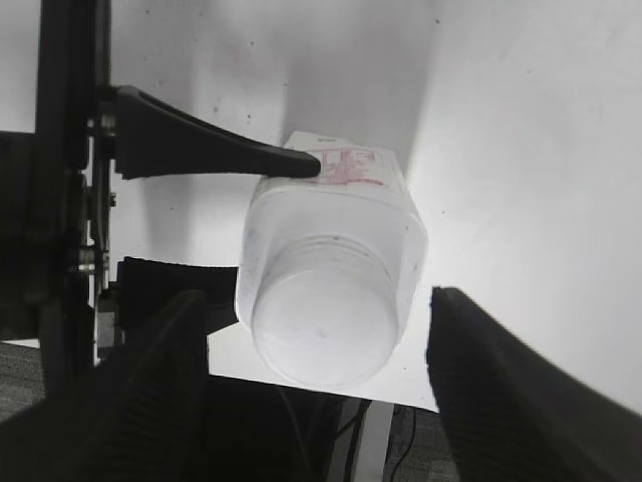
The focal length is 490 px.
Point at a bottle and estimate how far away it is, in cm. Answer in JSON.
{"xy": [335, 240], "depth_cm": 14.2}
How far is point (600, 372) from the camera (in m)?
0.268
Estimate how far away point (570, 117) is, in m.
0.223
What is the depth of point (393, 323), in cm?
13.1
